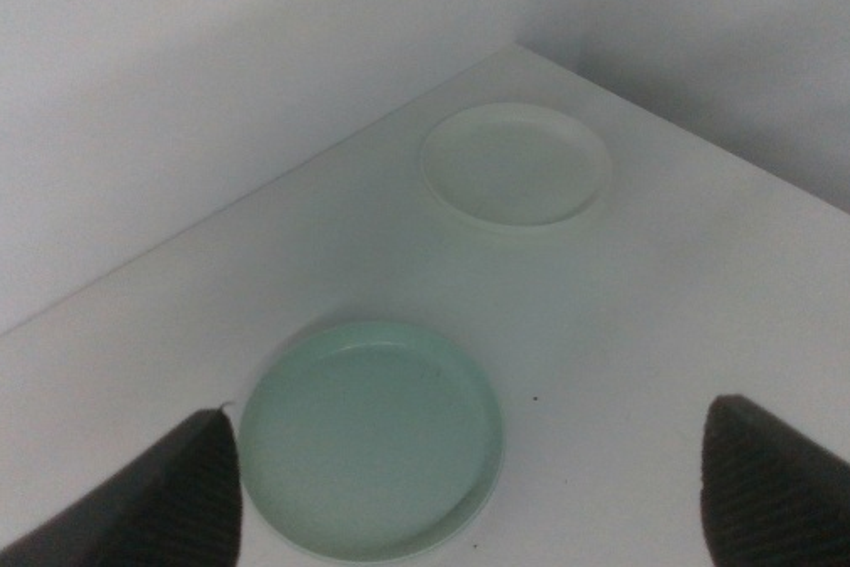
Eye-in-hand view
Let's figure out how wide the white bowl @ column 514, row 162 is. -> 18.8 centimeters
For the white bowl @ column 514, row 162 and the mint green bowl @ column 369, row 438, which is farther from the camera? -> The white bowl
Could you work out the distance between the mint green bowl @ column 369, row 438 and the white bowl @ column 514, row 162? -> 33.4 centimeters
